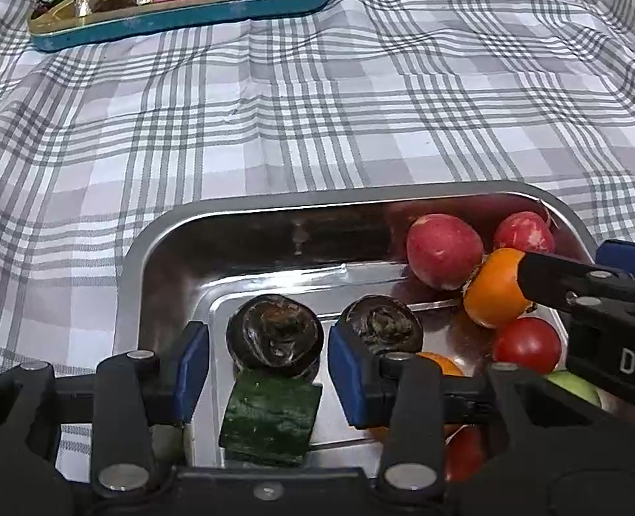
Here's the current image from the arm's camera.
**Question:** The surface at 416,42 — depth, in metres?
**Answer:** 0.39 m.

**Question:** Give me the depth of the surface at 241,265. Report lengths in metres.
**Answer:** 0.26 m.

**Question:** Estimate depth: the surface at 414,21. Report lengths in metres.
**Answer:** 0.42 m.

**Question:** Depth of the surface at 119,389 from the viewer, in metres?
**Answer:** 0.08 m.

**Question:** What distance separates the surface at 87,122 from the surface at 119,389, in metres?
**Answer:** 0.30 m.

